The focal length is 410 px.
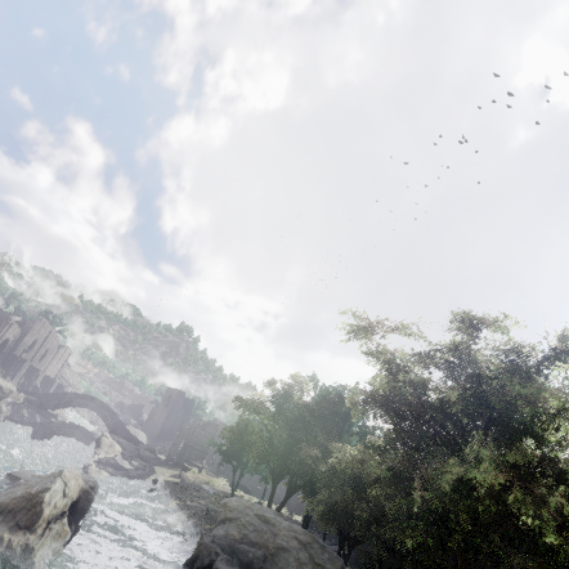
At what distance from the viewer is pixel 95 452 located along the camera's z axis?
43300mm

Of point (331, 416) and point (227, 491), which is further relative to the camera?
point (227, 491)

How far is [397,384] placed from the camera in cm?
1554

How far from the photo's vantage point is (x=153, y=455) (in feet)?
174

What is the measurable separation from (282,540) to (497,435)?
12421 millimetres

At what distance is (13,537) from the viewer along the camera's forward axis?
537 inches

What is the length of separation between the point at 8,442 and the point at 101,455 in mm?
10976

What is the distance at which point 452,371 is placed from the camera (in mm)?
15269

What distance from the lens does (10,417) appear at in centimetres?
4540

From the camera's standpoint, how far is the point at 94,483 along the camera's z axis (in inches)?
754

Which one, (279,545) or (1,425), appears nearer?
(279,545)

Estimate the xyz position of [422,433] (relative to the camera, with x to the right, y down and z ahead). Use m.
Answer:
(5.14, 5.51, 16.46)

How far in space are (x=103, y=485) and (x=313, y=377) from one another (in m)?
18.5

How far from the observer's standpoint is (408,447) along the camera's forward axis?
622 inches

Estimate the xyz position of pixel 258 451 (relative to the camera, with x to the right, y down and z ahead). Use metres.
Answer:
(-2.03, 11.89, 31.00)

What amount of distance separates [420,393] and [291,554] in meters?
10.6

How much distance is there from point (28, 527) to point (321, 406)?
893 inches

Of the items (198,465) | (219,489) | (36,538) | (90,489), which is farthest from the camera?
(198,465)

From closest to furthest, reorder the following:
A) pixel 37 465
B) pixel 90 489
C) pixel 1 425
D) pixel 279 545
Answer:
pixel 90 489 → pixel 279 545 → pixel 37 465 → pixel 1 425

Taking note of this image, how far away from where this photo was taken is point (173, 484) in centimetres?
4183

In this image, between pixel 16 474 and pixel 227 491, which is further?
pixel 227 491

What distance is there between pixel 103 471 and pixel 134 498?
9.21m

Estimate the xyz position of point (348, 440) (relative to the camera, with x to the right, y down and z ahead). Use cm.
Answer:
(432, 1075, 3022)
